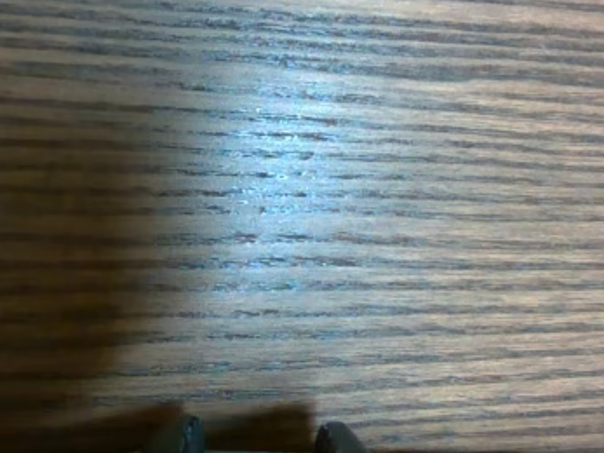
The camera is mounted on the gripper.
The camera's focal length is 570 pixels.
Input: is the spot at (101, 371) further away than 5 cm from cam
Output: yep
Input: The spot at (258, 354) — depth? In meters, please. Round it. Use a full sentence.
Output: Looking through the camera, the spot at (258, 354) is about 0.10 m away.
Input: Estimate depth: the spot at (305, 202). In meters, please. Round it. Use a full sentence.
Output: The range from the camera to the spot at (305, 202) is 0.10 m.
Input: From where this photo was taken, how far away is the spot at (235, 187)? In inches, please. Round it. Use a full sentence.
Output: From the lens, the spot at (235, 187) is about 4 in away.
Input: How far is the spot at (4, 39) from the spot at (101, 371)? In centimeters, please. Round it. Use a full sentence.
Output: The direct distance between the spot at (4, 39) and the spot at (101, 371) works out to 6 cm.
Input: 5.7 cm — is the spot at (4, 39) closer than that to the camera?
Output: nope
